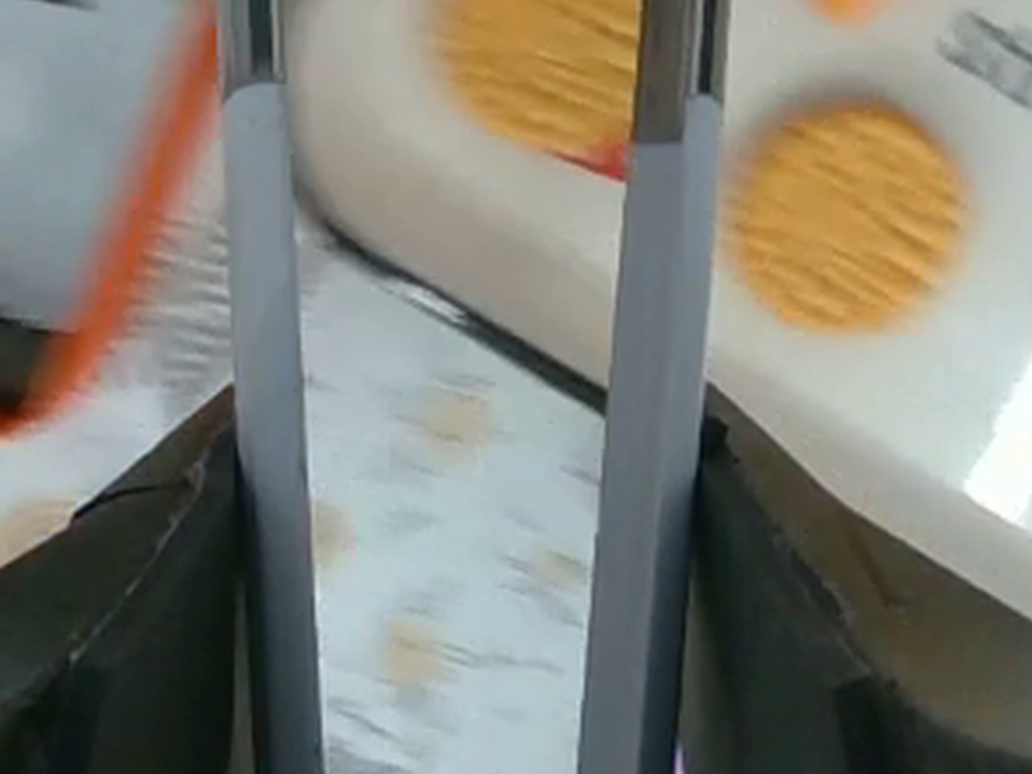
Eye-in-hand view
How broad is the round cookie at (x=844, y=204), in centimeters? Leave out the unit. 4.7
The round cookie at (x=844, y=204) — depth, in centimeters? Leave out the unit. 30.5
